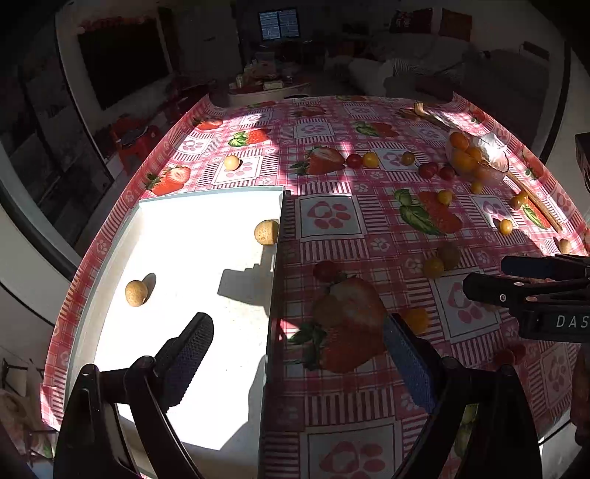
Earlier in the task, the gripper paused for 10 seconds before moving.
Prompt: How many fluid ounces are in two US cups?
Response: There are 16 US fluid ounces in two US cups.

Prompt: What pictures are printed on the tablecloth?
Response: The tablecloth is printed with strawberries and paw-like shapes among checked and striped patches.

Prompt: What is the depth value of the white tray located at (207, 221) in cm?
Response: Around 25.5 centimetres.

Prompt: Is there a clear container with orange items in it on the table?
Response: Yes, a clear container holding orange items is near the right side of the table.

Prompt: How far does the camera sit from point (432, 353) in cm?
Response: Around 7.1 centimetres.

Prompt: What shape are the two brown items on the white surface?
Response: Roughly round

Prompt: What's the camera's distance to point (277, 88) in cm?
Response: Around 140.0 centimetres.

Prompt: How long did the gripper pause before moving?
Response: 10 seconds

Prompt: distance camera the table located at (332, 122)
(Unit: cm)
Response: Around 41.5 centimetres.

